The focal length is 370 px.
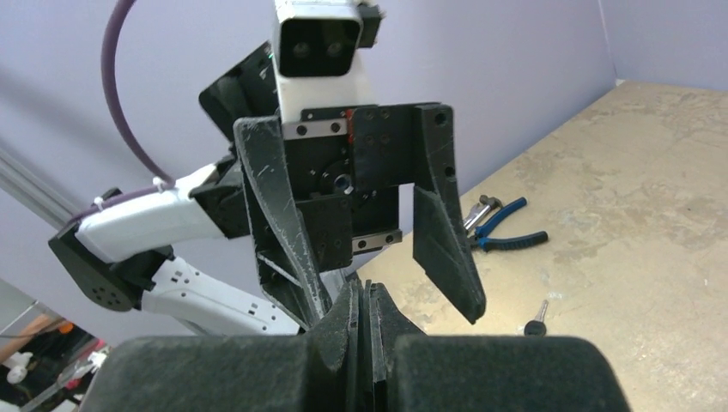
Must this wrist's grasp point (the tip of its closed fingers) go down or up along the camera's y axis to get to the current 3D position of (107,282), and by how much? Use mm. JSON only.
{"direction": "down", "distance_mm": 47}

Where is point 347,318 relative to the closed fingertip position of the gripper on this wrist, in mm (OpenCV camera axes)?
(-4, -9, -52)

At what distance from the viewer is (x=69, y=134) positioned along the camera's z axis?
59.7 cm

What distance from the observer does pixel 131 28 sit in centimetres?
55.9

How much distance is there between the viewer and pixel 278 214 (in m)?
0.18

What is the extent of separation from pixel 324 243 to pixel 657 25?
779 mm

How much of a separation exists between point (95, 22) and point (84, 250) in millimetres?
367

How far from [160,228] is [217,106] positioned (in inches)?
6.81

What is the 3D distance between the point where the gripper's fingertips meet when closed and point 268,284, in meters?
0.09

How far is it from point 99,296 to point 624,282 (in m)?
0.65

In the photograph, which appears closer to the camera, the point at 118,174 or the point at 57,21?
the point at 57,21

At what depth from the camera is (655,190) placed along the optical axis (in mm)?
549

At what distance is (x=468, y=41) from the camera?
70.1 centimetres

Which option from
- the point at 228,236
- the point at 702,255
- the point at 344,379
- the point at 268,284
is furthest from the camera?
the point at 702,255

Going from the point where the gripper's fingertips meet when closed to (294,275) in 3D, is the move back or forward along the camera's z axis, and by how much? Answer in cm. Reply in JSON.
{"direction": "forward", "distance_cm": 4.7}

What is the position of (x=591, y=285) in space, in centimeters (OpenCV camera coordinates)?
(29.5, 10.1, 49.5)

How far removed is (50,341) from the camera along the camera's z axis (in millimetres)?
1338

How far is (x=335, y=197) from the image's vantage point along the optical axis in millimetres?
219

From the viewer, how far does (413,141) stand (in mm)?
229

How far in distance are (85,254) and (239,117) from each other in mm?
281

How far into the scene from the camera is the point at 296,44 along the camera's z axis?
0.19 meters

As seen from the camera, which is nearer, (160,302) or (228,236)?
(228,236)

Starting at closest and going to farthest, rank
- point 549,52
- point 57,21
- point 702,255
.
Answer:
1. point 702,255
2. point 57,21
3. point 549,52

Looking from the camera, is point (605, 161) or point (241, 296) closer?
point (241, 296)

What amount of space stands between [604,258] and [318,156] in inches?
18.57

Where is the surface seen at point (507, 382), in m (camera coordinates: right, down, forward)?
(0.012, 0.015, 0.031)

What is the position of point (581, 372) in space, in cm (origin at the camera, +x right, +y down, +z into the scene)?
(1.8, 1.4, 3.2)
